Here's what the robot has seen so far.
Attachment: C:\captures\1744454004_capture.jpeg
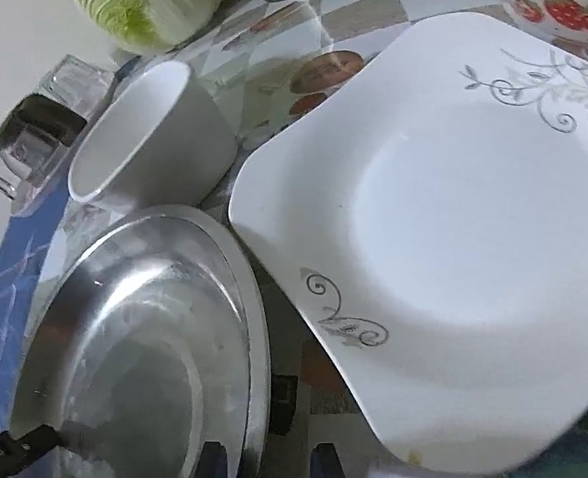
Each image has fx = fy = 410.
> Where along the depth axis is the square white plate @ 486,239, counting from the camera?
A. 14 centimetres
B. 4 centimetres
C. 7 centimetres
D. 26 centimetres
A
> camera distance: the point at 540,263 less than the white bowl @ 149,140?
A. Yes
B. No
A
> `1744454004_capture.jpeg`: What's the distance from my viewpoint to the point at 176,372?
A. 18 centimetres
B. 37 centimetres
A
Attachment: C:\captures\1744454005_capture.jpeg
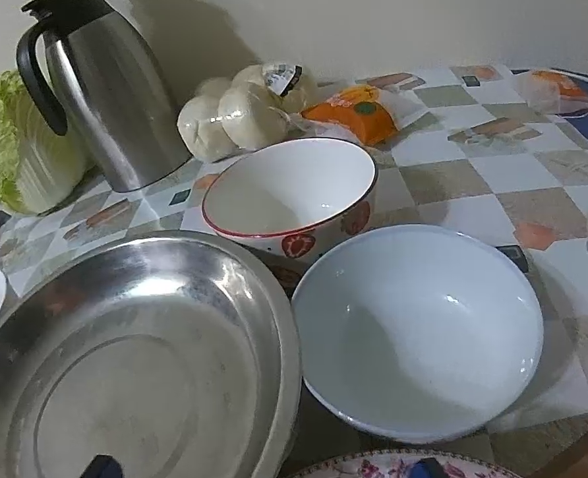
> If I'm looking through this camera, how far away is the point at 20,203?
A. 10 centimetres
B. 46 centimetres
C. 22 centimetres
B
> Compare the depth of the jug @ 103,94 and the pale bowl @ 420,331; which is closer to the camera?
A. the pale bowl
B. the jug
A
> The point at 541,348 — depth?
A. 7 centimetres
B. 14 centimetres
B
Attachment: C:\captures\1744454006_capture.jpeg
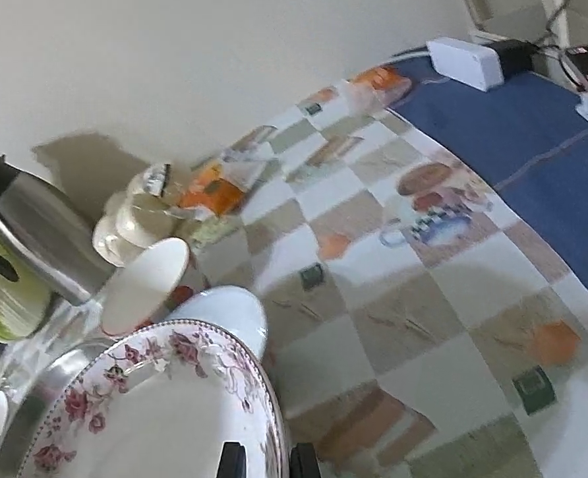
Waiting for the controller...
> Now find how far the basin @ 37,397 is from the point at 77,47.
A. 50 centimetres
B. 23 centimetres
A
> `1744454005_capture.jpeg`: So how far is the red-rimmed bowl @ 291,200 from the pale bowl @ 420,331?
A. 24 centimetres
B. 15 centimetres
B
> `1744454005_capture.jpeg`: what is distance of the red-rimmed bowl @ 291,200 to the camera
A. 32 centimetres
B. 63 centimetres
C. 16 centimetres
A
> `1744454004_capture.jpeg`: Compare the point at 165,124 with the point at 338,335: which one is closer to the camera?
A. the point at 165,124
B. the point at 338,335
B
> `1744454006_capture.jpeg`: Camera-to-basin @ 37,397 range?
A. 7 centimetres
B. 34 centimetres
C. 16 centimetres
B
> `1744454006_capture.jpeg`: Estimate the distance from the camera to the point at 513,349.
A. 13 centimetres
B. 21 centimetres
B
